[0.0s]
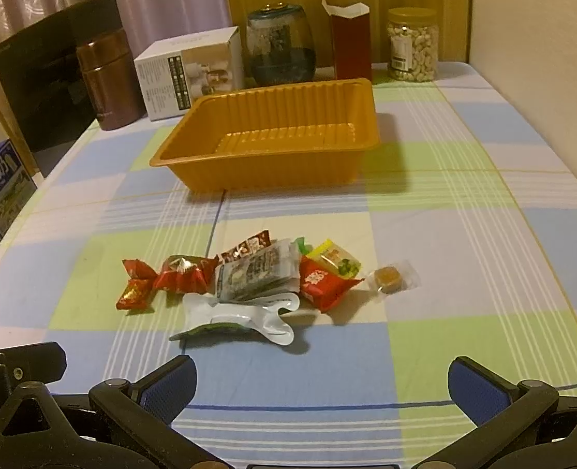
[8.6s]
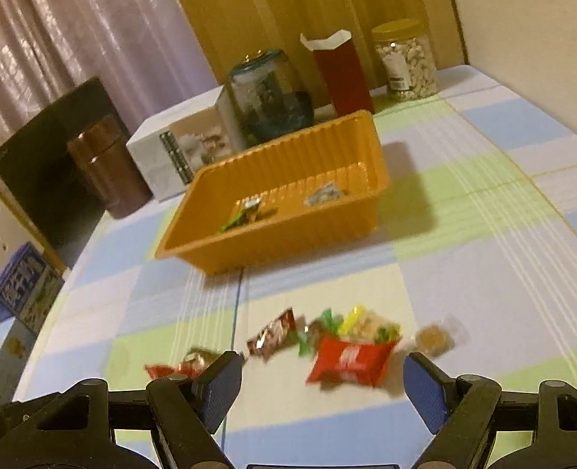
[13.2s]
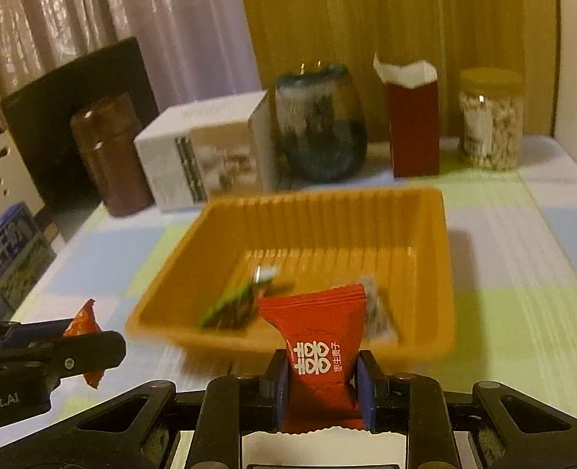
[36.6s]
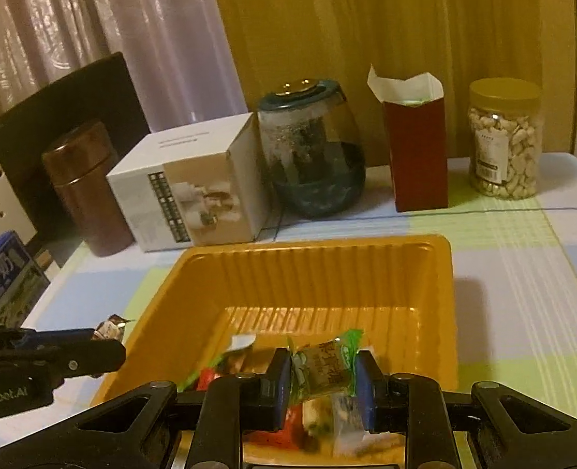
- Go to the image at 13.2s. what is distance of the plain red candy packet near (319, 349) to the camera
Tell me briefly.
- Looks like 12.8 cm.
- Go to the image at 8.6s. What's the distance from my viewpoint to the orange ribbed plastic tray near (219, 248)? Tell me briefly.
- Estimated at 41.6 cm.
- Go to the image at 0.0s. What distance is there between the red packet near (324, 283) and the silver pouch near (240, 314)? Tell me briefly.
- That's roughly 7.2 cm.
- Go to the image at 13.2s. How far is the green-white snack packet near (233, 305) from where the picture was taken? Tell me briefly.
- 36.2 cm, roughly.
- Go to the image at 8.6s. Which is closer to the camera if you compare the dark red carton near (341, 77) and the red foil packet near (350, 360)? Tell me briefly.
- The red foil packet is the nearer one.
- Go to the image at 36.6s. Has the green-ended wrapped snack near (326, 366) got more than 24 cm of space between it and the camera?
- Nope.
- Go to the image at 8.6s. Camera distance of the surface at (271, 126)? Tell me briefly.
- Close to 65.7 cm.
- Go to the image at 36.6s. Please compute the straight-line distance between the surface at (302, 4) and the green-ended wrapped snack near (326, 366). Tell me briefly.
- Around 47.5 cm, point to point.
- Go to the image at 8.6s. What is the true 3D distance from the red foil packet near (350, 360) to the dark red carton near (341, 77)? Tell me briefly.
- Just about 48.5 cm.
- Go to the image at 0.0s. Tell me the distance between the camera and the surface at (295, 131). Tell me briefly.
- About 57.3 cm.
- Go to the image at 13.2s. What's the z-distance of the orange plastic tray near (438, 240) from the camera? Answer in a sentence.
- The camera is 31.4 cm from the orange plastic tray near (438, 240).
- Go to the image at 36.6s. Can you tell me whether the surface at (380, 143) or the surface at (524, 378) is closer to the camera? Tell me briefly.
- Looks like the surface at (524, 378).
